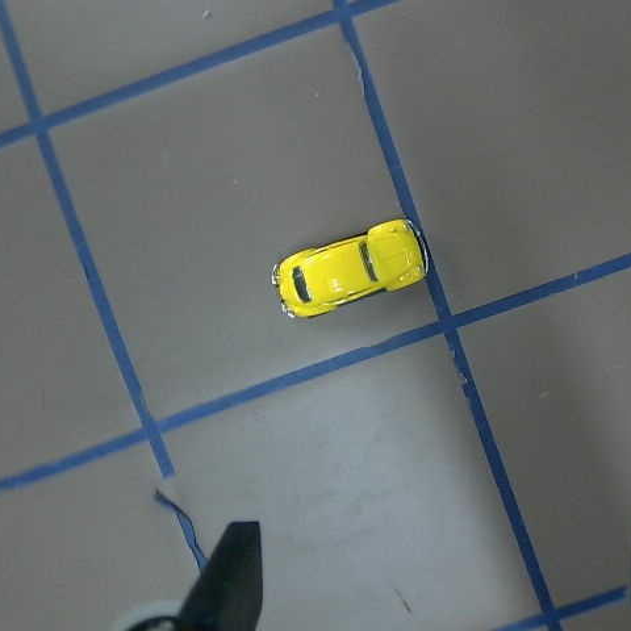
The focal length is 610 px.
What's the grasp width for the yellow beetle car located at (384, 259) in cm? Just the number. 3.9
